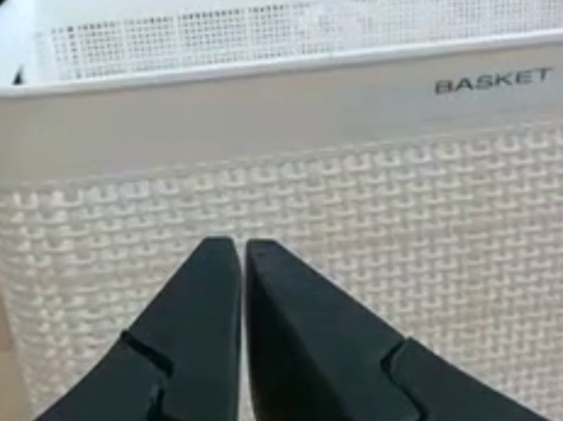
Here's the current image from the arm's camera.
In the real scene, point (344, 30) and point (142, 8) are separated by 12cm, point to point.
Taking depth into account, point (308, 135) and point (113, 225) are 5cm apart.
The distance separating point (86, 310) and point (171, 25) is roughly 27cm.
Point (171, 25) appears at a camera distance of 42cm.
